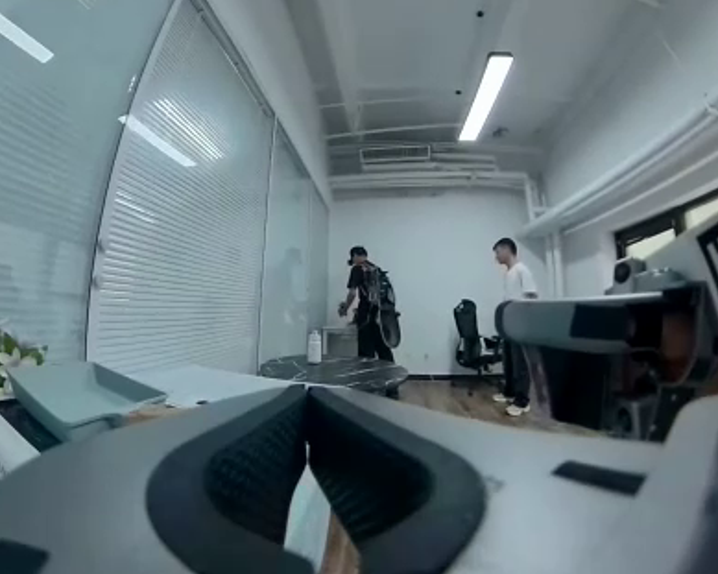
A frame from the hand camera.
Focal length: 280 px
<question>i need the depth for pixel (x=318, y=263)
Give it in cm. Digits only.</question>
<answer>334.6</answer>
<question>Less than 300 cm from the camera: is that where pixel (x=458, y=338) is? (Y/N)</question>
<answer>N.</answer>
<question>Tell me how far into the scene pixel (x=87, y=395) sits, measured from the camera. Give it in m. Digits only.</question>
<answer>0.304</answer>
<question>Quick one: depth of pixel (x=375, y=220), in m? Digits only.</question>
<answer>4.091</answer>
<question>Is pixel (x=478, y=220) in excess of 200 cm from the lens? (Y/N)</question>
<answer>Y.</answer>
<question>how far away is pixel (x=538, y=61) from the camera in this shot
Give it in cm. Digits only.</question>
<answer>220.9</answer>
